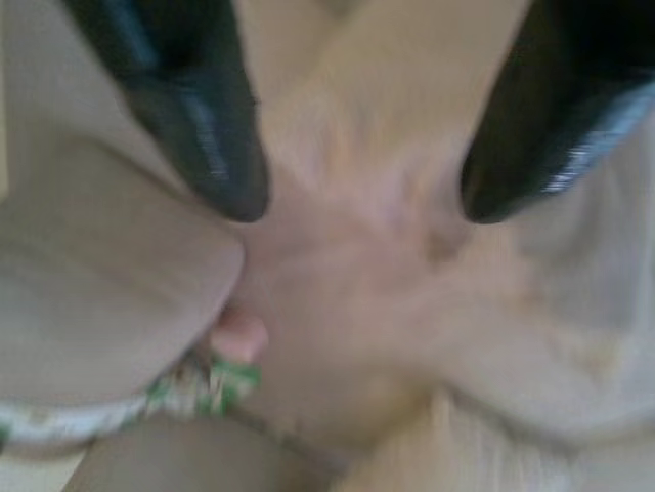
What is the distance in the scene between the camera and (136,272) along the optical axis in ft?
1.223

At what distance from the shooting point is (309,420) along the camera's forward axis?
2.694ft

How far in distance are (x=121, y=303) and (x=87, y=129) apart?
0.646 feet

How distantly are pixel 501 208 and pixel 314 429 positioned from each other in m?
0.827

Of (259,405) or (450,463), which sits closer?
(450,463)

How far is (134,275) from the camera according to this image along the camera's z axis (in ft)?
1.218

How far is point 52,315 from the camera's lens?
14.46 inches

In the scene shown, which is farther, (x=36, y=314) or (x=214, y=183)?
(x=36, y=314)

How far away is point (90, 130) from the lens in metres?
0.429

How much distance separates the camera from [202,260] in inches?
16.43

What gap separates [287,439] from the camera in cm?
87.0

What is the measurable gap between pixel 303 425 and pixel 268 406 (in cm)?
8.4

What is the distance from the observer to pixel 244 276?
54.1 cm

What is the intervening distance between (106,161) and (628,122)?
1.438ft

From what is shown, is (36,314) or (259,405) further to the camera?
(259,405)

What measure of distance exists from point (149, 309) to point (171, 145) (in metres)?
0.356

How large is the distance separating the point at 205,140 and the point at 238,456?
2.857 feet

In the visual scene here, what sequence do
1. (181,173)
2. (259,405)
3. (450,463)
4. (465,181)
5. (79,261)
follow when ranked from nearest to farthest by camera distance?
(181,173), (465,181), (79,261), (450,463), (259,405)

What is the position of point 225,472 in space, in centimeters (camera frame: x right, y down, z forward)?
(-20.5, 42.3, 79.6)

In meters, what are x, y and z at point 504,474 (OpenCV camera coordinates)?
(0.227, 0.290, 0.541)

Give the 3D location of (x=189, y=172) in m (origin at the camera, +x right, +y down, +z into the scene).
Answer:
(-0.025, -0.014, 0.074)

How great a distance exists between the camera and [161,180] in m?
0.425

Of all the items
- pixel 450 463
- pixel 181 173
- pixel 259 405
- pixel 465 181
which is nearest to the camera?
pixel 181 173
